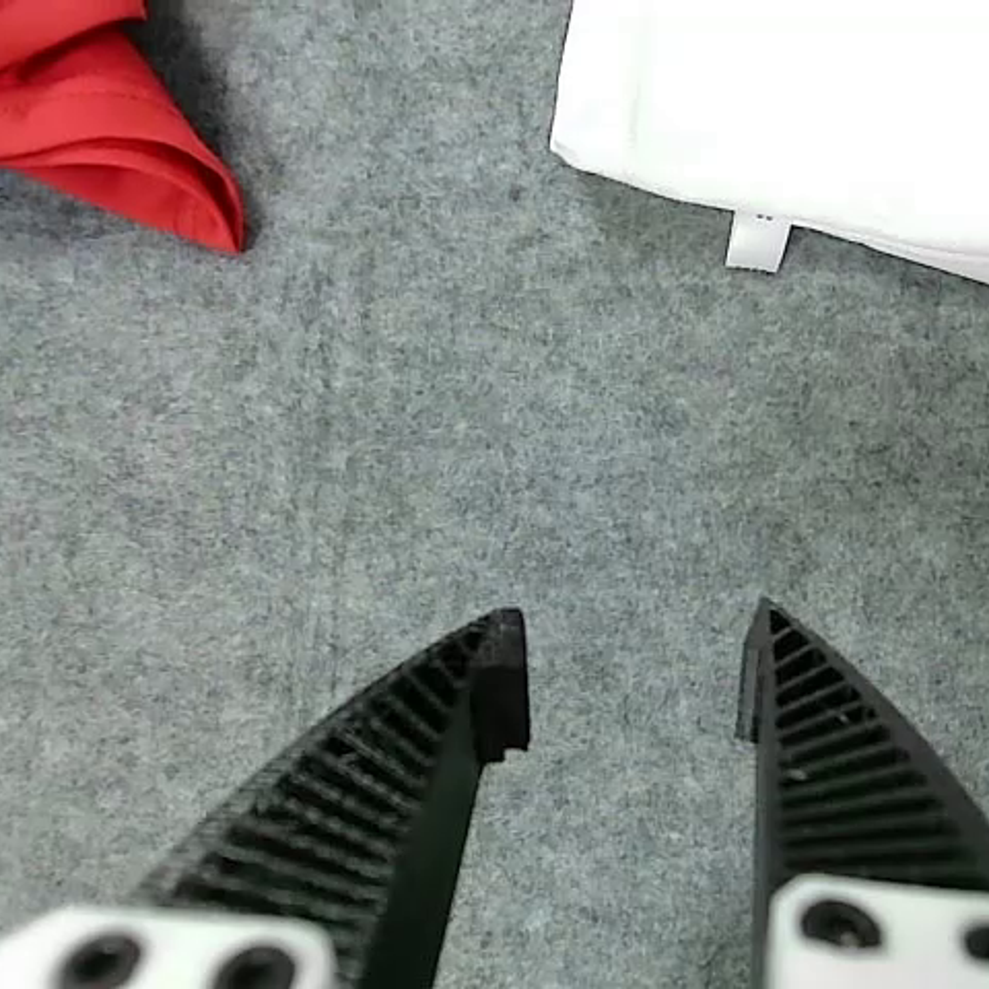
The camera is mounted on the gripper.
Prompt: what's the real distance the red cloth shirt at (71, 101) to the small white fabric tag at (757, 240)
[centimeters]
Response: Around 17.1 cm.

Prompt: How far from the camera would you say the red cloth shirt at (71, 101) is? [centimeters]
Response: The red cloth shirt at (71, 101) sits about 22.4 cm away.

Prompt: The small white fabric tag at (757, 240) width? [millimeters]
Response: Around 14 mm, I'd say.

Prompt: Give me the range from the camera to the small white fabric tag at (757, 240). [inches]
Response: The depth is 9.6 in.

